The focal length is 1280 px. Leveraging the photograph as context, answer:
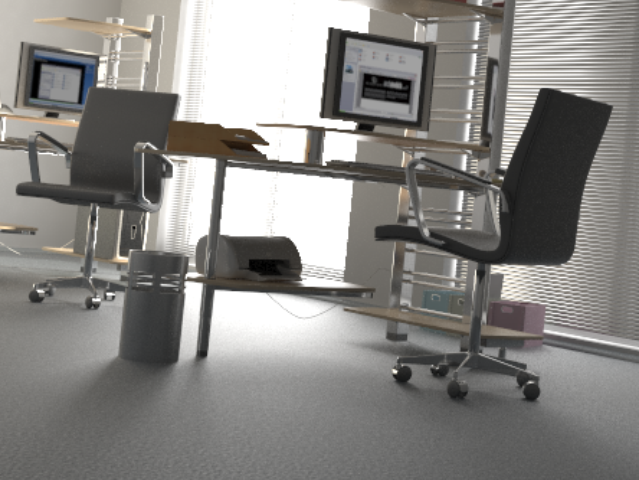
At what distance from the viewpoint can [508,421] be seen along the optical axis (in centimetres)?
388

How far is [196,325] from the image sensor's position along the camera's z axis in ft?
18.6

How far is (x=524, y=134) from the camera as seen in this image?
13.6 feet

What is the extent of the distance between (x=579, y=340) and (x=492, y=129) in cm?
127

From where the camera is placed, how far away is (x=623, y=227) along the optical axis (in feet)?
19.5

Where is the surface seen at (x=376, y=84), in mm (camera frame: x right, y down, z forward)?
(237, -649, 5299)

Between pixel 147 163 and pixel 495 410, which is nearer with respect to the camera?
pixel 495 410

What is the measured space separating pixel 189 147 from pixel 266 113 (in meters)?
3.58

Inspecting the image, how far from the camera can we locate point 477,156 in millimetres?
5396

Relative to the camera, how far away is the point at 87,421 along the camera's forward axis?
3338mm

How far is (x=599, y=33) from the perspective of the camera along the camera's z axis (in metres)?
6.10

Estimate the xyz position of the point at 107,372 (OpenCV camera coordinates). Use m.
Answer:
(-0.67, 0.42, 4.15)

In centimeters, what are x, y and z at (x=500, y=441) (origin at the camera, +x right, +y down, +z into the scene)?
(50, 55, 354)

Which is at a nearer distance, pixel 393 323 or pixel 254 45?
pixel 393 323

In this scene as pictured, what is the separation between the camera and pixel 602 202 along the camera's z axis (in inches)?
238

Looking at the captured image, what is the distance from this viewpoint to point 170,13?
29.4 ft

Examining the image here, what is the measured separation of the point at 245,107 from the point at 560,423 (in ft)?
15.6

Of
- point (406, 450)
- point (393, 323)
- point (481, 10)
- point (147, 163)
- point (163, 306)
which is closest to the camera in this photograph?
point (406, 450)

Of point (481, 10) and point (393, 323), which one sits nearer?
point (481, 10)

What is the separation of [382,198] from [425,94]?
5.83ft

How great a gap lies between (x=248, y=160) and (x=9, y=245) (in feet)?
16.3

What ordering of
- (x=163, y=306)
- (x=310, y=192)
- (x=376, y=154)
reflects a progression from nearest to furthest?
(x=163, y=306), (x=376, y=154), (x=310, y=192)

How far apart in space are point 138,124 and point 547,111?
9.17 feet
